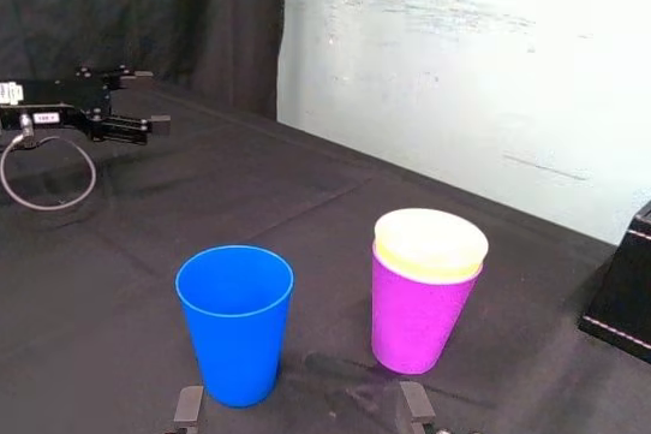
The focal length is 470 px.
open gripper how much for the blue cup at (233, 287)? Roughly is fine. That'd be about 5 centimeters.
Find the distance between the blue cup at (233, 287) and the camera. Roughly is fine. Close to 30 centimeters.
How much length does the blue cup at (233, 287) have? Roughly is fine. Roughly 9 centimeters.
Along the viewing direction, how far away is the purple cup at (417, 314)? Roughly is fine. The camera is 27 centimeters from the purple cup at (417, 314).
